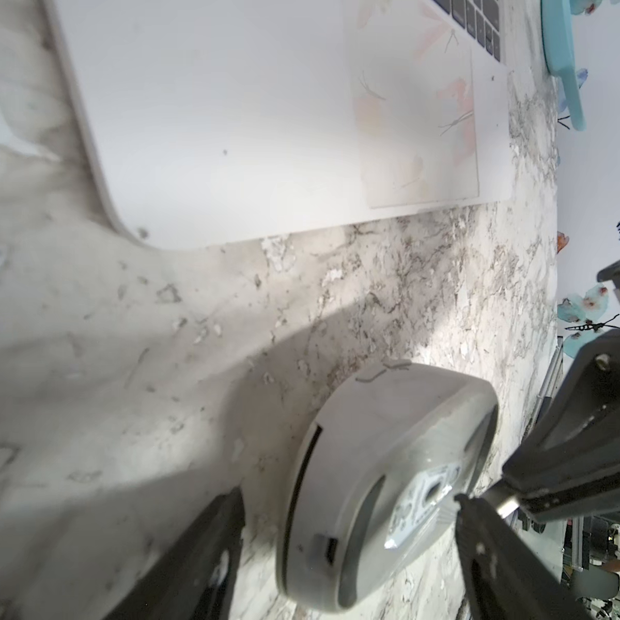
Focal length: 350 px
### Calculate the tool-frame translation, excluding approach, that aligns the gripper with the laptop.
2.1 cm left, 9.1 cm up

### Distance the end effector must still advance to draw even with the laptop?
4.7 cm

